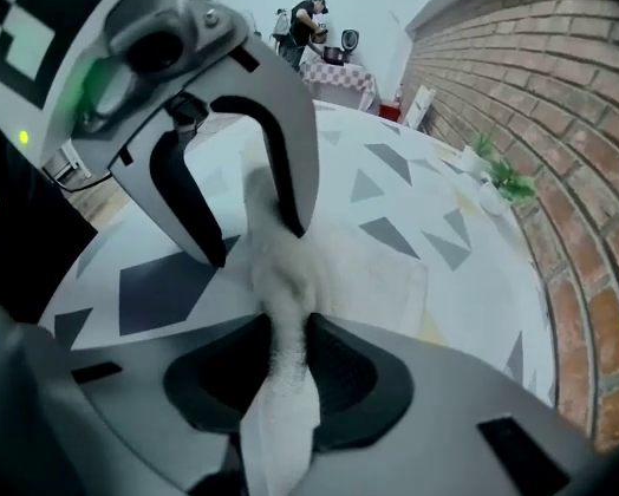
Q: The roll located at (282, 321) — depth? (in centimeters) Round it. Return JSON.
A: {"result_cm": 11}
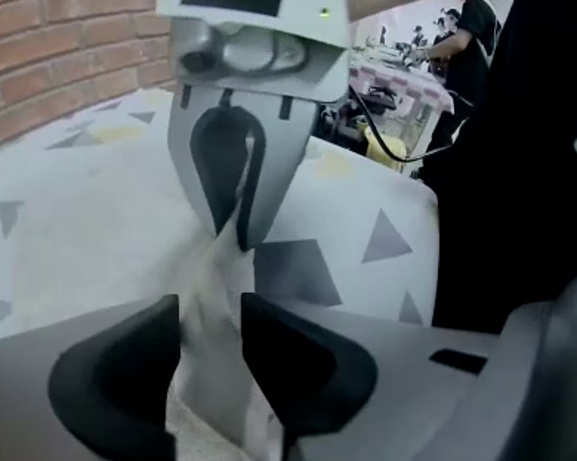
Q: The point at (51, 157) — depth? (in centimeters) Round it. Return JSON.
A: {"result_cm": 18}
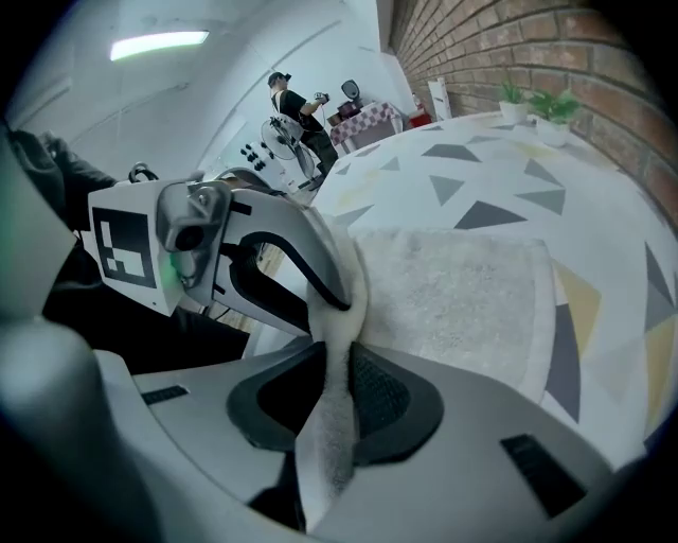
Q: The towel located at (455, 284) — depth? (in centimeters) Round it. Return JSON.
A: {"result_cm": 11}
